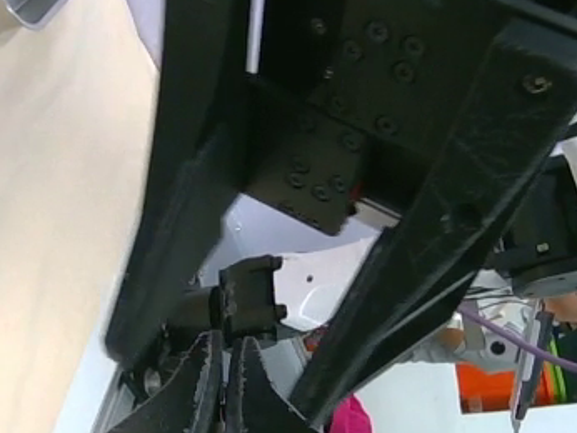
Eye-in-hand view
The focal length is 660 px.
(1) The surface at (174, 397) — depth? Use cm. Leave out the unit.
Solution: 10.0
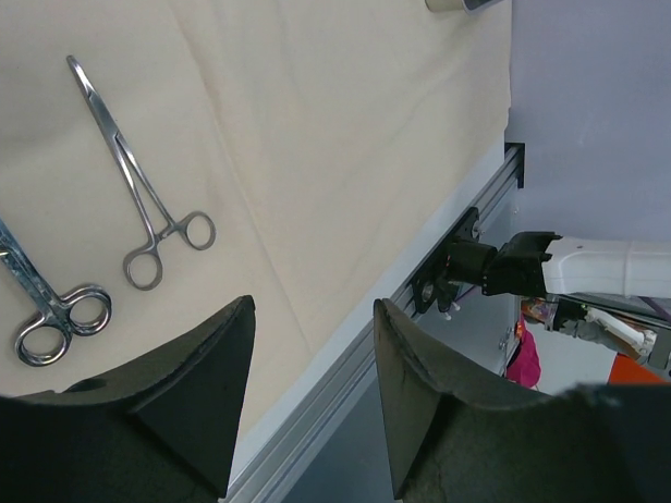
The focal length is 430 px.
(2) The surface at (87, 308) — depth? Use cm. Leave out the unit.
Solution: 25.2
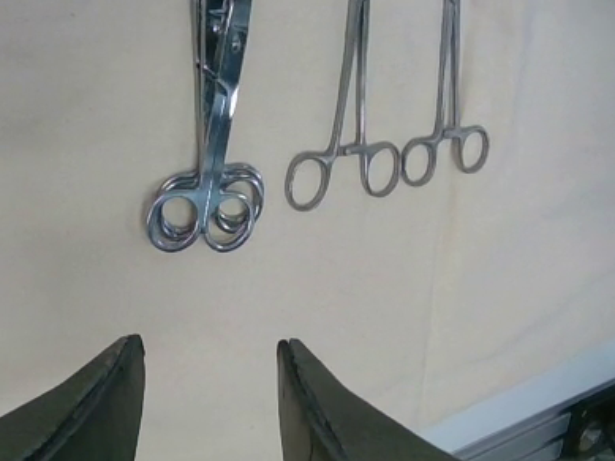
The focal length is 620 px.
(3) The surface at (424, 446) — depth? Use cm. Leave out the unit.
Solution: 8.5
